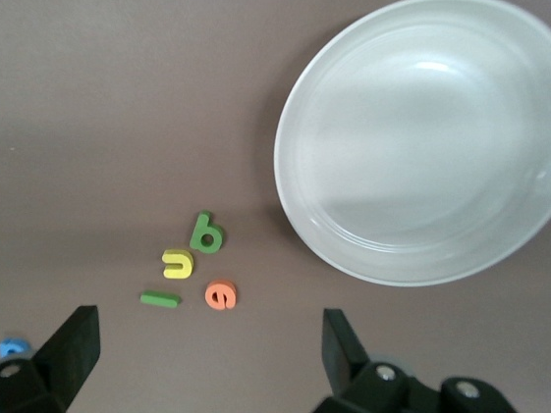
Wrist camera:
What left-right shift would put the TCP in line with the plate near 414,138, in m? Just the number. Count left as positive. -0.136
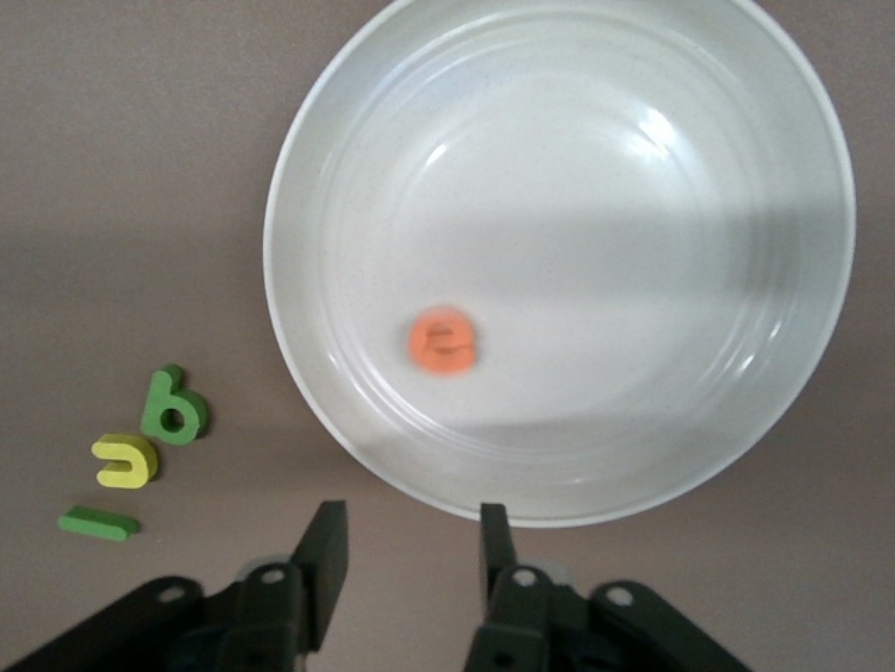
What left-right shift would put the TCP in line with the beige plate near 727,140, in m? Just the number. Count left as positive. -0.106
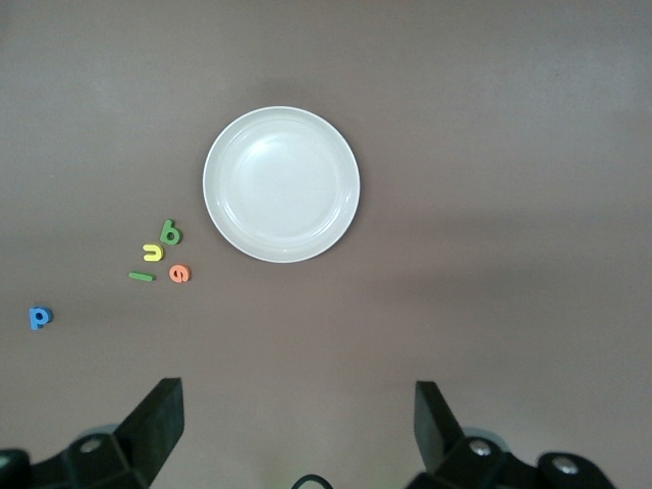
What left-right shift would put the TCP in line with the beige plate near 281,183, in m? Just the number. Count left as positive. 0.047
